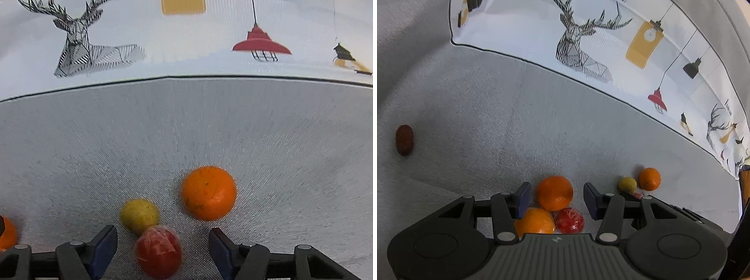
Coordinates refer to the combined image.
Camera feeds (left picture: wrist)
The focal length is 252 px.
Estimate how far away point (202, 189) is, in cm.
16.8
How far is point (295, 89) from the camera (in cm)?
24.1
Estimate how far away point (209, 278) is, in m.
0.157
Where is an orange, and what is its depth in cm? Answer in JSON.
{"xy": [208, 192], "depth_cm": 16.6}
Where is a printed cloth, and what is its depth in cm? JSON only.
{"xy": [199, 32], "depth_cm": 29.8}
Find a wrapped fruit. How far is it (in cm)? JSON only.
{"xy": [159, 252], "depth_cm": 15.0}
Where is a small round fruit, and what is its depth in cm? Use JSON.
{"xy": [139, 216], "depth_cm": 17.3}
